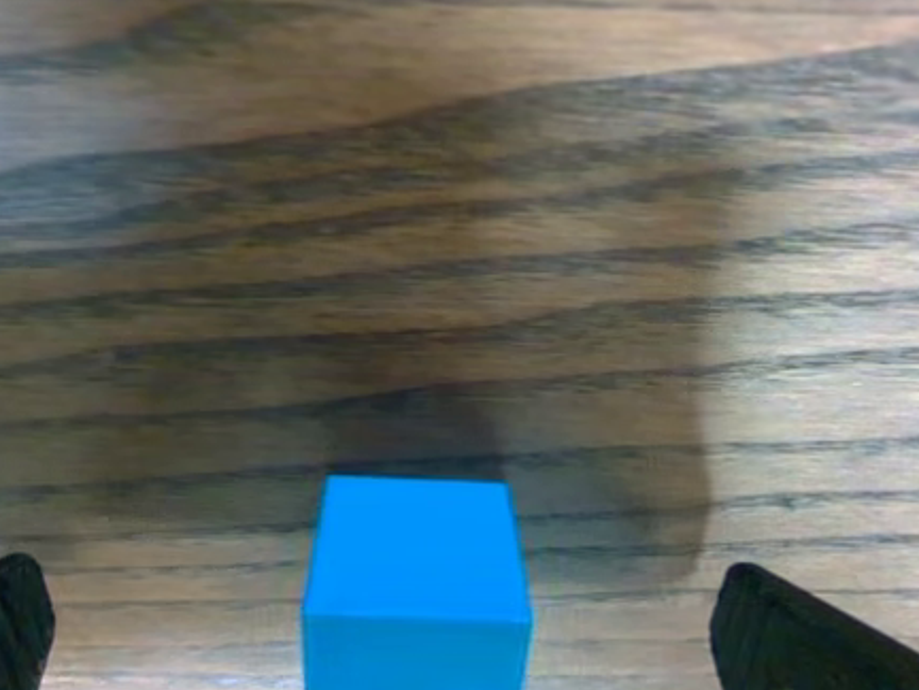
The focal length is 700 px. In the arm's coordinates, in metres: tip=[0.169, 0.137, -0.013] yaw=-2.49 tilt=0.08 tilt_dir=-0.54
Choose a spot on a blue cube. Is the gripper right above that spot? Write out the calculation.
Blue cube: at (418, 601)
Where the gripper would land: (379, 598)
Offset right in the image ~ 0.005 m
Offset up in the image ~ 0.014 m
Image right, in the arm's axes = (cos(yaw), sin(yaw)) = (cos(-2.49), sin(-2.49)) = (-0.795, -0.606)
Image up, in the arm's axes = (-sin(yaw), cos(yaw)) = (0.606, -0.795)
Move = offset right * image right + offset up * image up = 0.005 * (-0.795, -0.606) + 0.014 * (0.606, -0.795) = (0.005, -0.014) m
Target = tip + move = (0.169, 0.137) + (0.005, -0.014) = (0.174, 0.123) m
Length of the move = sqrt(0.005**2 + (-0.014)**2) = 0.015 m
Lined up (within 0.02 m)? 0.015 < 0.02, so yes
